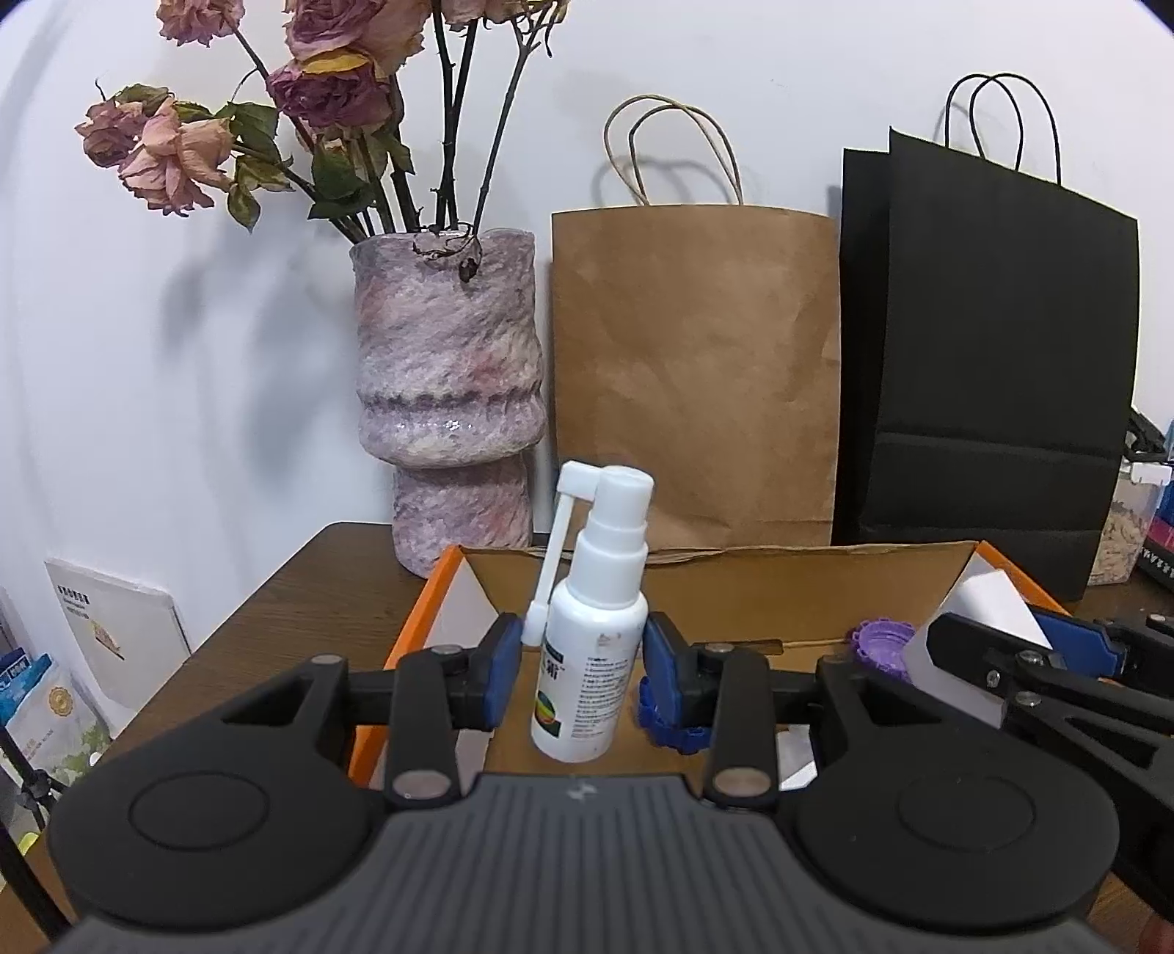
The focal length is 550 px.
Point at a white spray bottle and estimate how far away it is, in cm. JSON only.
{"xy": [592, 646], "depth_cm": 13.9}
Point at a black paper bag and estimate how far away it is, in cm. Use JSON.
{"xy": [983, 366], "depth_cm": 28.6}
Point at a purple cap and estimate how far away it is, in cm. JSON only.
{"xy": [880, 641], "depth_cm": 27.6}
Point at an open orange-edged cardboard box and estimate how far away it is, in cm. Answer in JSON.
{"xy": [434, 610], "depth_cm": 23.8}
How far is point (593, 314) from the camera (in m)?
0.372
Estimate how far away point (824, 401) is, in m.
0.348
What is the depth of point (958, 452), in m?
0.306
